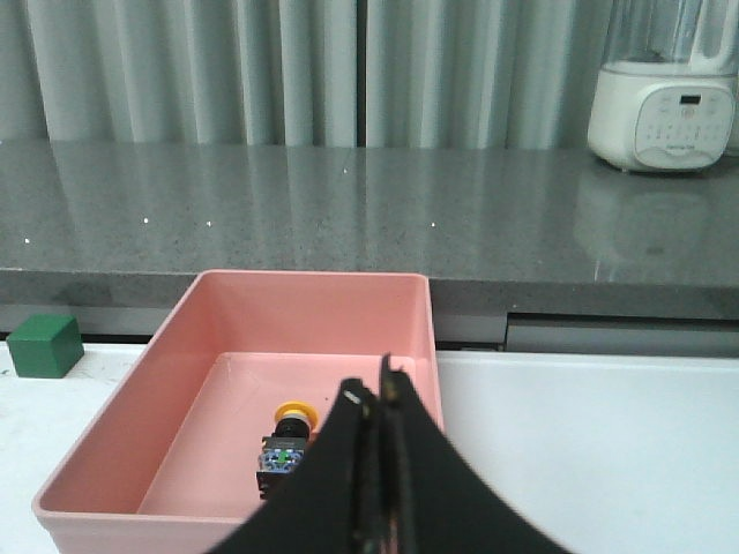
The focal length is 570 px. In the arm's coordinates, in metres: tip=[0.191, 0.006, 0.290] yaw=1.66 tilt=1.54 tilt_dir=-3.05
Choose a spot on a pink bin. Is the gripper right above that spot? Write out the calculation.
Pink bin: pixel (174, 335)
Where the gripper would land: below the image
Gap right in the image ≈ -0.184 m
Gap up in the image ≈ 0.356 m
Image right, in the arm's axes = (cos(yaw), sin(yaw)) = (cos(1.66), sin(1.66)) = (-0.089, 0.996)
Image up, in the arm's axes = (-sin(yaw), cos(yaw)) = (-0.996, -0.089)
Move = gap right × image right + gap up × image up = -0.184 × (-0.089, 0.996) + 0.356 × (-0.996, -0.089) = (-0.338, -0.215) m
Target = tip + move = (0.191, 0.006) + (-0.338, -0.215) = (-0.147, -0.209) m
Distance to move = √((-0.338)² + (-0.215)²) = 0.401 m
Lined up (within 0.02 m)? 0.401 ≥ 0.02, so no
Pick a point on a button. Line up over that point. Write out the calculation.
Button: pixel (286, 441)
Where the gripper would land: below the image
Gap right in the image ≈ -0.076 m
Gap up in the image ≈ 0.276 m
Image right, in the arm's axes = (cos(yaw), sin(yaw)) = (cos(1.66), sin(1.66)) = (-0.089, 0.996)
Image up, in the arm's axes = (-sin(yaw), cos(yaw)) = (-0.996, -0.089)
Move = gap right × image right + gap up × image up = -0.076 × (-0.089, 0.996) + 0.276 × (-0.996, -0.089) = (-0.268, -0.100) m
Target = tip + move = (0.191, 0.006) + (-0.268, -0.100) = (-0.077, -0.094) m
Distance to move = √((-0.268)² + (-0.100)²) = 0.286 m
Lined up before moving (within 0.02 m)? 0.286 ≥ 0.02, so no
